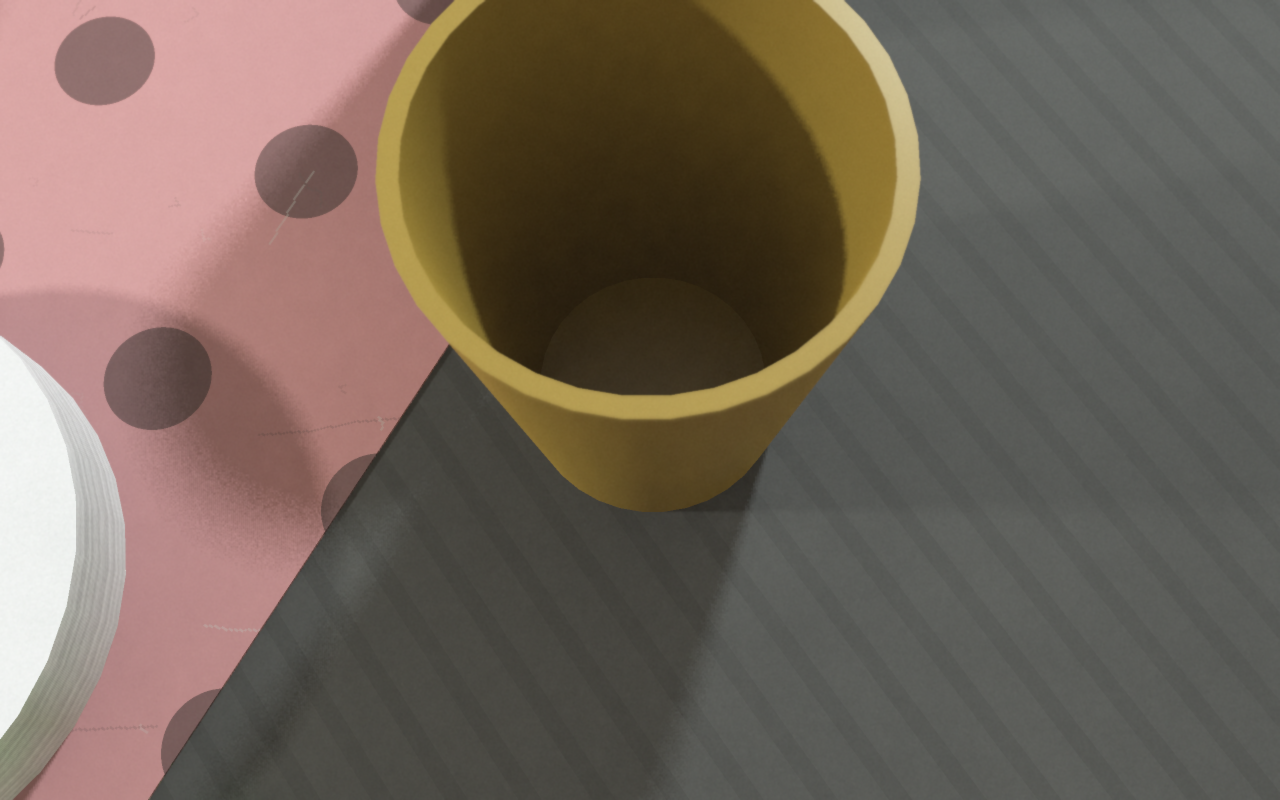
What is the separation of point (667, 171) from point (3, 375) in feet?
0.412

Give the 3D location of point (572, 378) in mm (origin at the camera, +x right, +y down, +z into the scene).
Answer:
(-13, -4, 278)

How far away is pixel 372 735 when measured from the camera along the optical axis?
0.262 meters

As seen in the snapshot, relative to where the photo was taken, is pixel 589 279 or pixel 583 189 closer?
pixel 583 189

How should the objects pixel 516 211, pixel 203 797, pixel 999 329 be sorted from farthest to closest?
pixel 999 329 > pixel 203 797 > pixel 516 211

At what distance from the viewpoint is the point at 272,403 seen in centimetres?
28.1

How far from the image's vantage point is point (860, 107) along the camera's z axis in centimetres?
19.7

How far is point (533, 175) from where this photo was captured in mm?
235

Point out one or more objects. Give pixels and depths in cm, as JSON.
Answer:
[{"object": "cup", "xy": [648, 220], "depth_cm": 26.4}]

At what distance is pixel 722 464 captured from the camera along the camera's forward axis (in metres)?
0.229

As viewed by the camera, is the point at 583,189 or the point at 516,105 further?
the point at 583,189

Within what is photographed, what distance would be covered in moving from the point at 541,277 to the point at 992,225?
0.313 feet

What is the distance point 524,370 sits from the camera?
17.8cm

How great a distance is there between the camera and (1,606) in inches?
9.66

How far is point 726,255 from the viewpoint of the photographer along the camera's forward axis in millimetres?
267

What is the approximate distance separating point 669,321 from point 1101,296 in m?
0.087

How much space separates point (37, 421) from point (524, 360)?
0.088m

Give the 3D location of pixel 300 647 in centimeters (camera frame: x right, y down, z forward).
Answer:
(-6.4, 4.6, 26.7)
